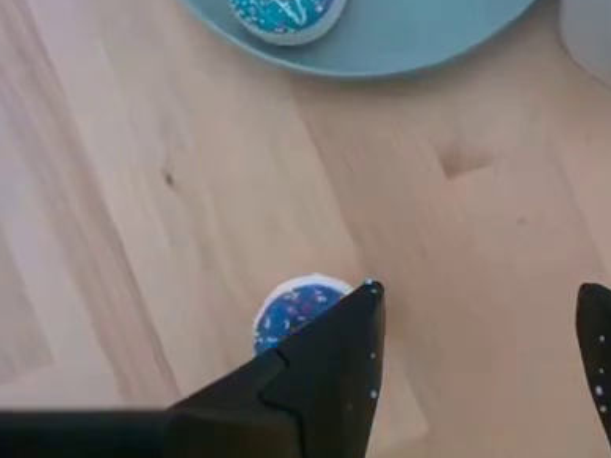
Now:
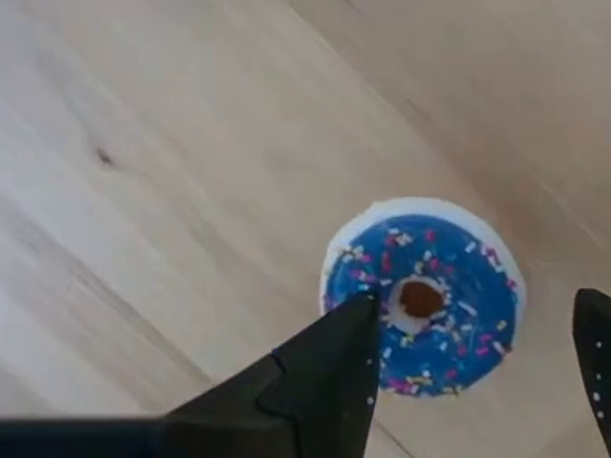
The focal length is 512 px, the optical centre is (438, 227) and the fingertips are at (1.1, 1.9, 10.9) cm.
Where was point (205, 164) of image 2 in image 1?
[226, 207]
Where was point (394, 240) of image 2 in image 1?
[316, 297]
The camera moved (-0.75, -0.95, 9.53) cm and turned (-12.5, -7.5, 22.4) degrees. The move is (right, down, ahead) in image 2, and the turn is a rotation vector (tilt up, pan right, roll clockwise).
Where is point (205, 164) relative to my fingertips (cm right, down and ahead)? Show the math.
In image 1: (226, 207)
Lens distortion: small
With the camera's turn undone = (226, 207) rotated by (12.5, 7.5, -22.4) degrees = (284, 167)
Parallax in x = 284 - 205 = 79 px
Pixels from centre = 284 - 438 = -154 px
Depth = (focal length * move right - pixels from centre * move ahead) / parallax = (512 * (-0.75) - (-154) * 9.53) / 79 = (-384 - (-1467.62)) / 79 = 1083.62 / 79 = 13.7 cm
Right of the camera = (x - centre x) * depth / focal length = (205 - 438) * 13.7 / 512 = -6.2 cm
Down from the camera = (y - centre y) * depth / focal length = (164 - 227) * 13.7 / 512 = -1.7 cm
From the fingertips = (right, down, depth) - fingertips = (-6.2, -1.7, 13.7) - (1.1, 1.9, 10.9) = (-7.3, -3.6, 2.8) cm
Between the fingers? no
